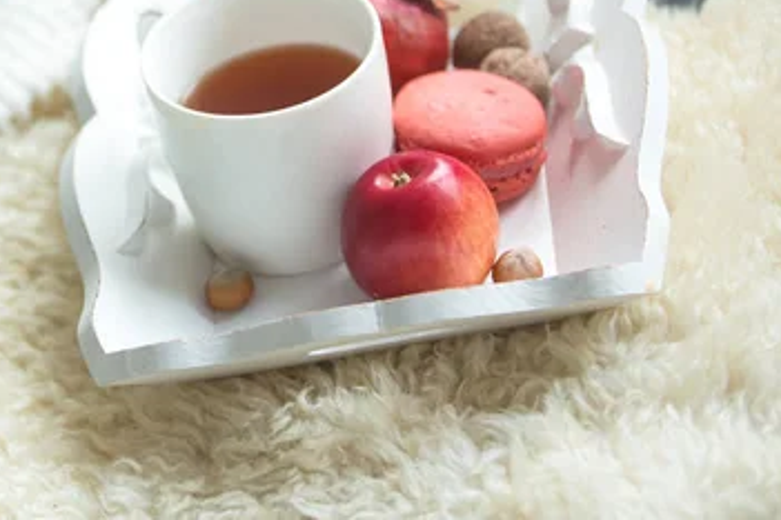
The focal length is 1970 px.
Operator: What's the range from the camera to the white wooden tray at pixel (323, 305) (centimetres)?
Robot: 70.7 cm
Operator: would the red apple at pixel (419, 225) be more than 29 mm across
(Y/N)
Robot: Y
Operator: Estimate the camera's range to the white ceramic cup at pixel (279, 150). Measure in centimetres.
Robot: 68.1 cm
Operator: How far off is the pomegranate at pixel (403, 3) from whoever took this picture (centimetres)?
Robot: 75.9 cm
